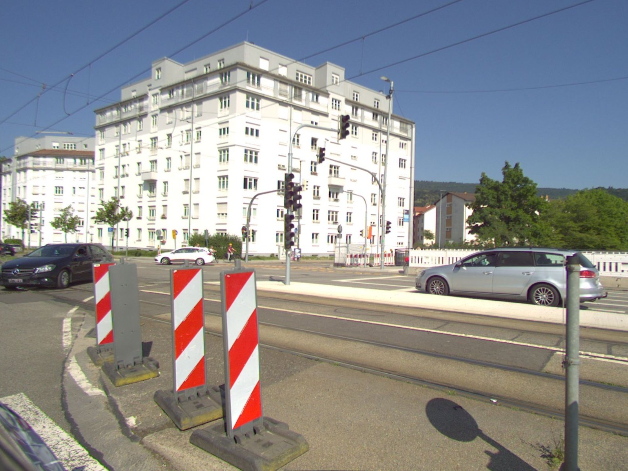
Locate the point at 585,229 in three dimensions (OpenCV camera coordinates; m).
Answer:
(34.56, -0.71, 48.40)

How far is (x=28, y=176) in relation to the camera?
74.6 metres

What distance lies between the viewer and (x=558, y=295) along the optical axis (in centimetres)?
897

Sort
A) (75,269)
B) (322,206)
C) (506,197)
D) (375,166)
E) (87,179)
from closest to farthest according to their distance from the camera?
1. (75,269)
2. (506,197)
3. (322,206)
4. (375,166)
5. (87,179)

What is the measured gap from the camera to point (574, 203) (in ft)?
150

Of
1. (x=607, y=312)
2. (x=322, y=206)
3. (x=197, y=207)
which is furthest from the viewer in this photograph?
(x=322, y=206)

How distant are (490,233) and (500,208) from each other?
504 centimetres

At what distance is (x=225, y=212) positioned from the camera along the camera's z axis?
4207cm

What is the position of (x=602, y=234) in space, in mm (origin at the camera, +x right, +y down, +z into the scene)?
(34879, -177, 45902)

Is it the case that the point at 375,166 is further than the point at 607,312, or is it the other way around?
the point at 375,166

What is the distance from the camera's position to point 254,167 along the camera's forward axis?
140ft

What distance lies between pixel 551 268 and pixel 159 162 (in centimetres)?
4810

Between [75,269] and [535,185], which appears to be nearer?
[75,269]

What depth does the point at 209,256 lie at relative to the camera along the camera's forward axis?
105 ft

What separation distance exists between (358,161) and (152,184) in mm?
26541

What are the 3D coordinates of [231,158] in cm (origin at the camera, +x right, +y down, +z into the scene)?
(-857, -787, 4141)

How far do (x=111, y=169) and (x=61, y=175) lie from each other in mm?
26249

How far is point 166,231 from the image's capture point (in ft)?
157

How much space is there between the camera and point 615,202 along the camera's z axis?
181 feet

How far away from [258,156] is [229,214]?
23.0ft

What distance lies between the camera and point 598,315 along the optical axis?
24.8 feet

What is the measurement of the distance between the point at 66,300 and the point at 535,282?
38.0 ft

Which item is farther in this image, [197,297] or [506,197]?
[506,197]
